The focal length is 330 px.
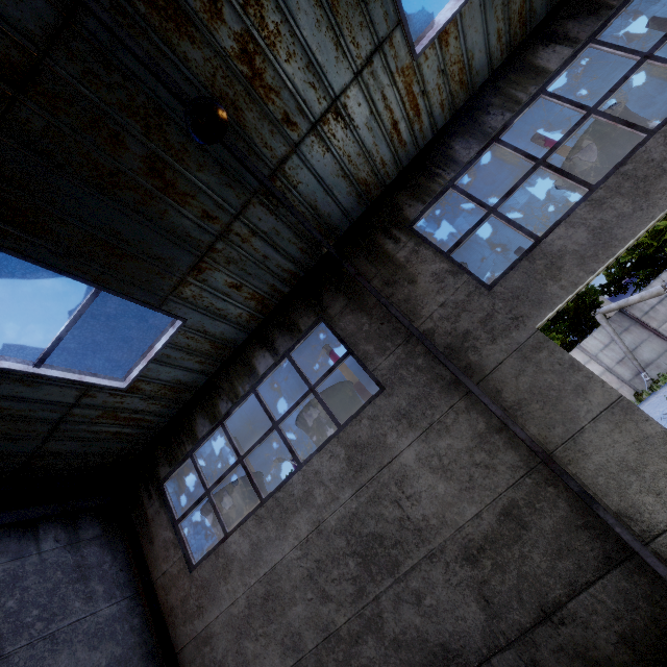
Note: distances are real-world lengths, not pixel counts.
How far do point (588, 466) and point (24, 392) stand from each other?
880 centimetres

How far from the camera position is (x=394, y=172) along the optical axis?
22.5 ft

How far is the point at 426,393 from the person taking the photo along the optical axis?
5.64 m

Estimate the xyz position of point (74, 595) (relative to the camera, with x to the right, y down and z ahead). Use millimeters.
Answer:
(-4847, 4906, 6242)

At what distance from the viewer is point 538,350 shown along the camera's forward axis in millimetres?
5078

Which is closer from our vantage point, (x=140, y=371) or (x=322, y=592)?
(x=322, y=592)

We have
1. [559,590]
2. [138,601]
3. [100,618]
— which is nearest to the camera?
[559,590]

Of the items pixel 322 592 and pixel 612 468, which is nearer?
pixel 612 468

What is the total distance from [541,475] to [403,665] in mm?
3435

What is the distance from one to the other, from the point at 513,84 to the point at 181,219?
6.52m

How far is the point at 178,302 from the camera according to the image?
20.1 ft

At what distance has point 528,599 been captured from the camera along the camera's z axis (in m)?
4.45

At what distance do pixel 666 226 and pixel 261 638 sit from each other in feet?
90.1

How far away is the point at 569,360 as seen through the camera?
16.0 feet

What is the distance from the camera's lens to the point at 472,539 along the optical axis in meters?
4.88

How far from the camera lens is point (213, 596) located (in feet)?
21.3

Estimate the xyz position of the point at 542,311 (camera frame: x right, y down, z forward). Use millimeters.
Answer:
(3243, -348, 5176)

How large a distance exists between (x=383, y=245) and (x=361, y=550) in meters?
5.51

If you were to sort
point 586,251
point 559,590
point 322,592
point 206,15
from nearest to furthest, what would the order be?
point 206,15 < point 559,590 < point 586,251 < point 322,592

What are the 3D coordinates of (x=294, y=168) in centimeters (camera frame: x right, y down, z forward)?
(-66, -279, 563)

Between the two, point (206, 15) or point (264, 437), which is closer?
point (206, 15)

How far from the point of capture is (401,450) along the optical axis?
5.60m

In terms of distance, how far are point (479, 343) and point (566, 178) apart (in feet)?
10.2
